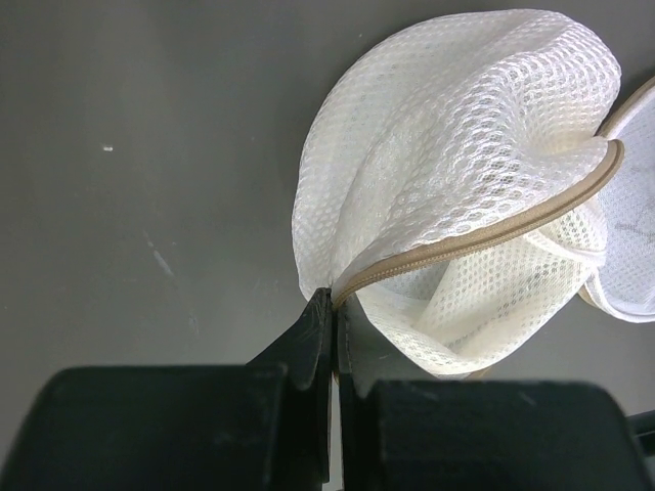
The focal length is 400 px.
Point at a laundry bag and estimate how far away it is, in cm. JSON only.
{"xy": [455, 166], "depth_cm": 14.0}
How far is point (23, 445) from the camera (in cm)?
3.1
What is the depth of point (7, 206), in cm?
18.2
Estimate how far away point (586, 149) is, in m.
0.163
